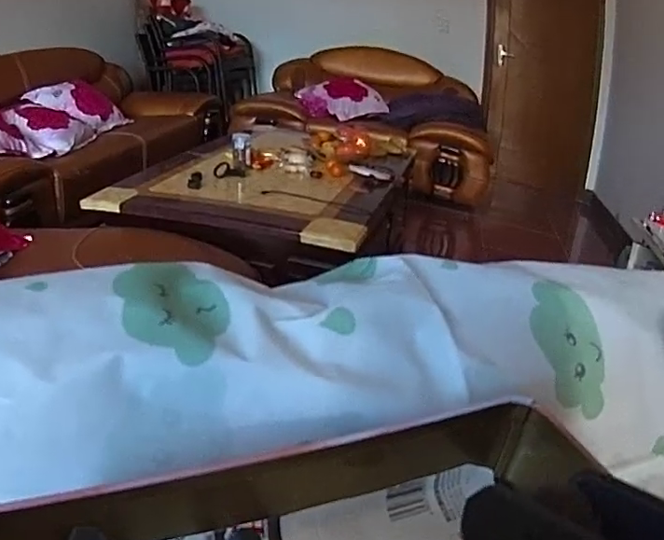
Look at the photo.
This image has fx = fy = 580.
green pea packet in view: no
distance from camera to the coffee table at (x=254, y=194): 1.65 m
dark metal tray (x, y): (x=237, y=479)
